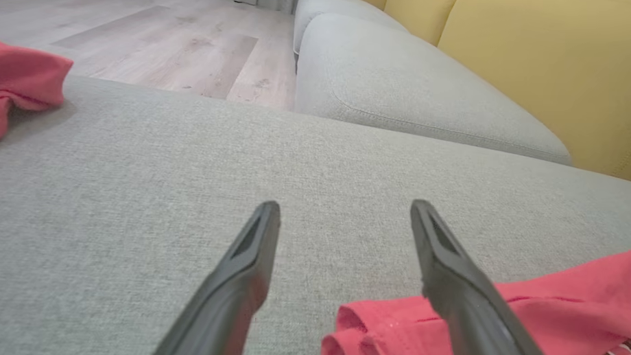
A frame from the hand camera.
The photo places point [587, 296] at a depth of 181 mm.
The front-to-back separation from the yellow-backed sofa seen at [590, 59] back to point [356, 20] is 535 mm.
Of point [570, 137] and point [156, 321], the one in front from the camera's view is point [156, 321].
From where the picture was taken, point [563, 310] is about 161 mm away.
Point [570, 137] and point [156, 321] are 892 mm apart.
